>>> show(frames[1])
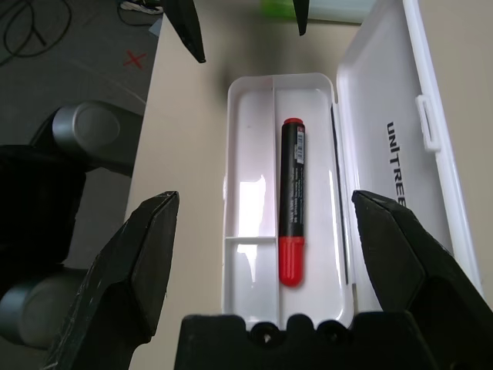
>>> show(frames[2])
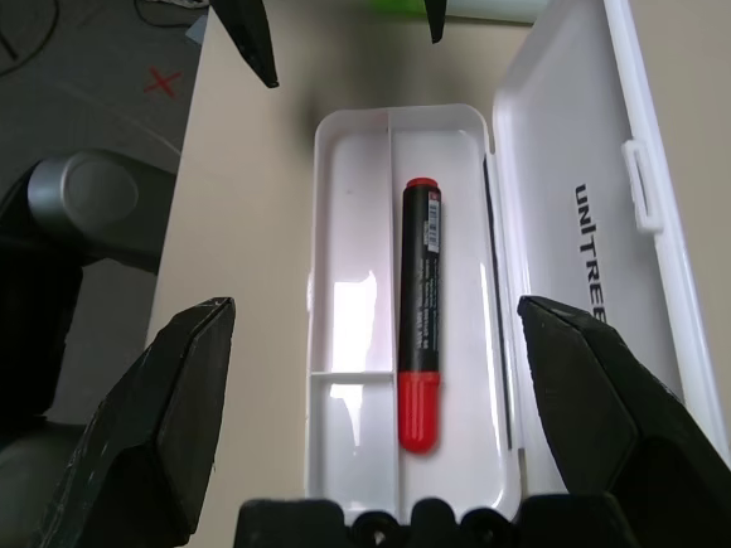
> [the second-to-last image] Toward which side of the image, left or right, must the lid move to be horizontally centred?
left
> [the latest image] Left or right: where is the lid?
right
